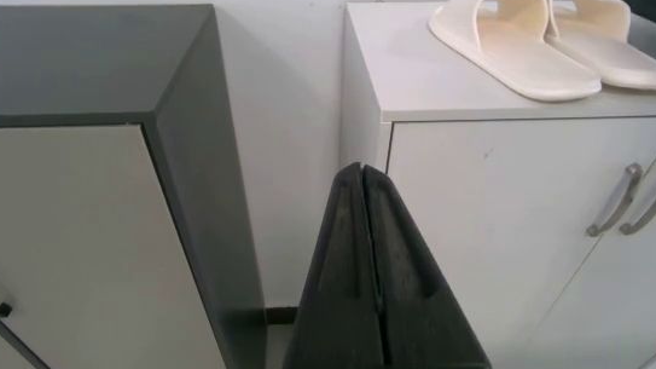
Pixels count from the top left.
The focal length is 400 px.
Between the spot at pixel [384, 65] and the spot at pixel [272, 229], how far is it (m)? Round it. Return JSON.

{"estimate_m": 0.45}

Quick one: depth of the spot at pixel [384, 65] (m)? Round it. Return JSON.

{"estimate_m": 0.34}

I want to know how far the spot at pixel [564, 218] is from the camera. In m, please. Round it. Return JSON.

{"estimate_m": 0.37}

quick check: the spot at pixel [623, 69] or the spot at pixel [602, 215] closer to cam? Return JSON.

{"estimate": "spot at pixel [623, 69]"}

